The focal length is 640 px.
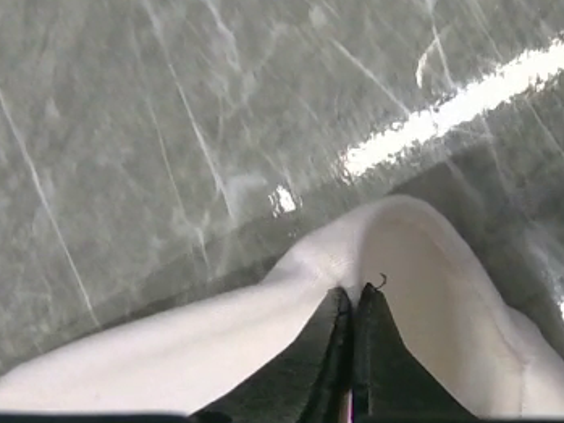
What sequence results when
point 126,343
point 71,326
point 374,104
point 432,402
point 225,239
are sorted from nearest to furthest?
point 432,402
point 374,104
point 225,239
point 126,343
point 71,326

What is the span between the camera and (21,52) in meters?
0.264

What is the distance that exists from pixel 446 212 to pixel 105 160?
0.144 metres

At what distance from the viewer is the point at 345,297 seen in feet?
0.442

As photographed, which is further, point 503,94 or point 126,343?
point 126,343

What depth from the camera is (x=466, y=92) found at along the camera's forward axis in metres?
0.144

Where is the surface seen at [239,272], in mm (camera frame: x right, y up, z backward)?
(-14, -21, -224)

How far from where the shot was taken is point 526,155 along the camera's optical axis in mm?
139

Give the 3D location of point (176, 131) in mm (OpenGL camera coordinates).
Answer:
(-34, 26, -219)

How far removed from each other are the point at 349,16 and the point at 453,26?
0.094 feet

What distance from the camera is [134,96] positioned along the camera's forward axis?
0.743 feet

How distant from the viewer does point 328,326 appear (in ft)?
0.376

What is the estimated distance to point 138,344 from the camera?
11.23 inches

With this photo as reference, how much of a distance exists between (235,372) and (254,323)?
30 millimetres

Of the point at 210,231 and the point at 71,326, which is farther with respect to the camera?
the point at 71,326

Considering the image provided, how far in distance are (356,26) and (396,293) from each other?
70mm

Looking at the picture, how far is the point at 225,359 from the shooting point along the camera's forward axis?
0.804 ft

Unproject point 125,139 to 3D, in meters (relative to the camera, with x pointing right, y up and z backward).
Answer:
(-0.055, 0.026, -0.239)

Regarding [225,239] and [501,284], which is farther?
[225,239]

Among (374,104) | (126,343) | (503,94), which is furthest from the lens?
(126,343)

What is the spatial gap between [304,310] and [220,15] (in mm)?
93

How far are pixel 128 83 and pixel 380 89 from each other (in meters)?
0.102

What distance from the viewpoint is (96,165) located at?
25.9 cm
